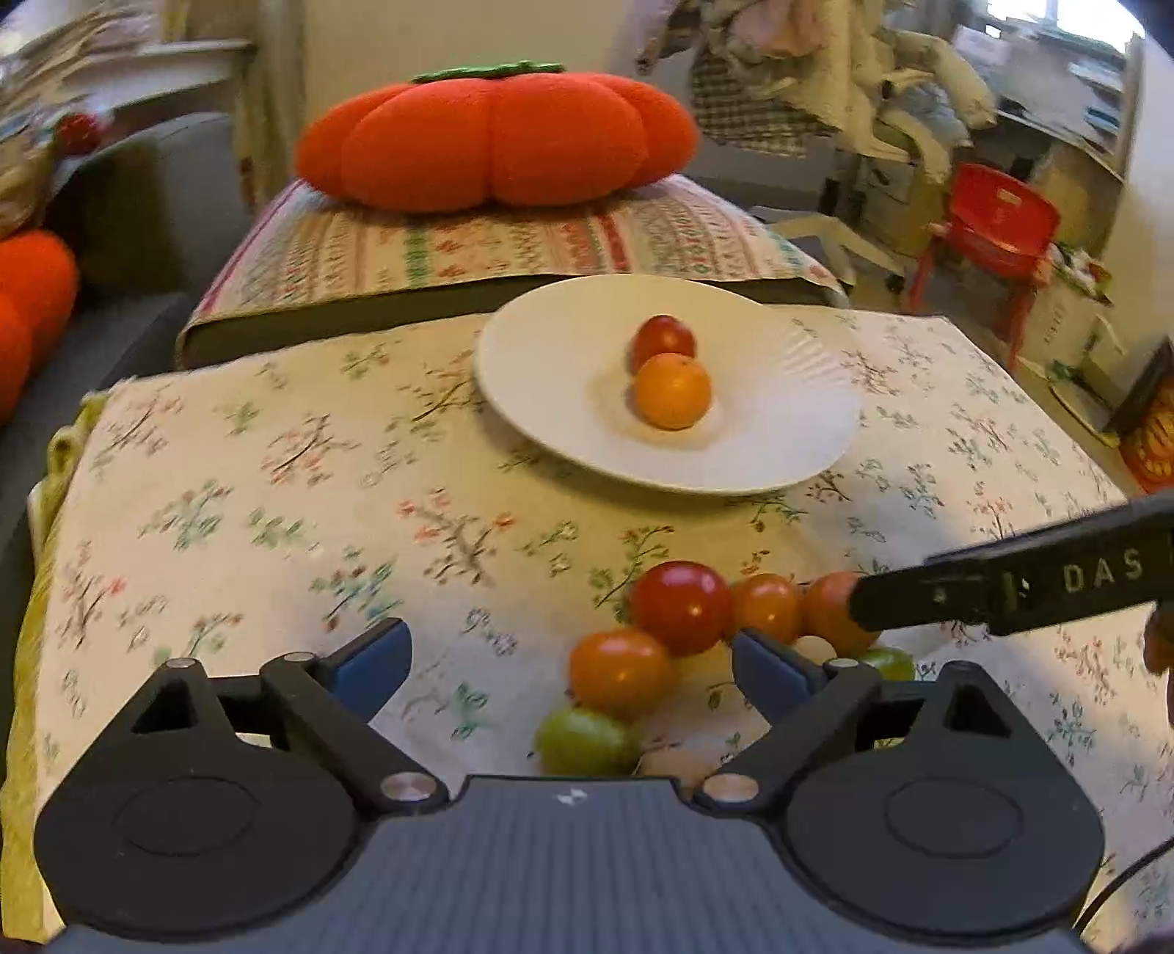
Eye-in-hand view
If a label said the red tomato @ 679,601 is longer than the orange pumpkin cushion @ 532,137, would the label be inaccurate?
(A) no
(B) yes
(B) yes
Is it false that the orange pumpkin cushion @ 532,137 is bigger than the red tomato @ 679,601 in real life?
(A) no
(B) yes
(A) no
